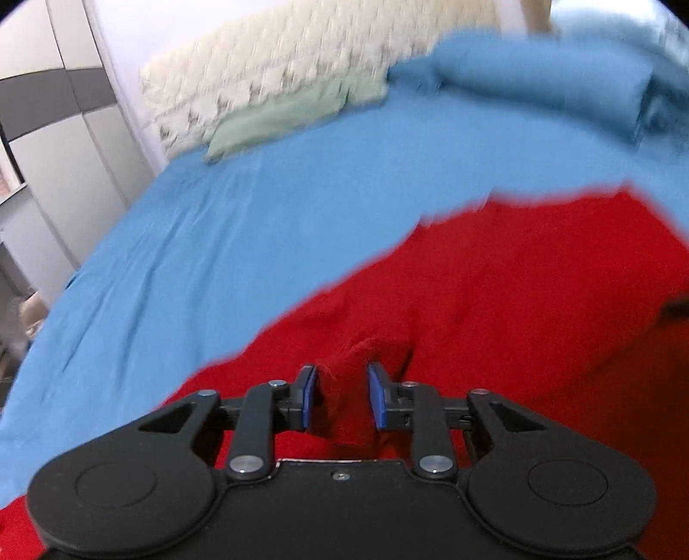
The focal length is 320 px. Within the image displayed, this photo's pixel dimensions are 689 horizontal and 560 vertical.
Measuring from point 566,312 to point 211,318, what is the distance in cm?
31.8

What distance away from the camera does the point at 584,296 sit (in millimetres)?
198

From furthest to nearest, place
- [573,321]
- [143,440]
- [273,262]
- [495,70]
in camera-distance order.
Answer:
1. [495,70]
2. [273,262]
3. [573,321]
4. [143,440]

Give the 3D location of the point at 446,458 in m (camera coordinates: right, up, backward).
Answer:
(0.023, -0.035, -0.062)

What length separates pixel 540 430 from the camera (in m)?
0.066

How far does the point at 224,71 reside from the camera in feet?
3.834

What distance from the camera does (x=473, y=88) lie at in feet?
2.443

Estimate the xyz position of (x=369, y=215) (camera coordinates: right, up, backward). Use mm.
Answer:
(33, 103, -379)

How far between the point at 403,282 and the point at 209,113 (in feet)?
4.944

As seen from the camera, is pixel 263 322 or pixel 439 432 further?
pixel 263 322

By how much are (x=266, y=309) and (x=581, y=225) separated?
0.330 m

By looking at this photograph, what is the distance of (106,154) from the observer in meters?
1.039

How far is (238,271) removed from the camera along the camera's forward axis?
1.192 ft

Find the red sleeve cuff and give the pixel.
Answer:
(349,388)

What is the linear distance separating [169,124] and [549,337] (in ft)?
5.660

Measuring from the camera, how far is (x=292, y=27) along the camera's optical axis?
109.8 centimetres

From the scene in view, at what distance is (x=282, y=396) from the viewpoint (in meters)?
0.104

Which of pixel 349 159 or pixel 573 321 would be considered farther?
pixel 349 159
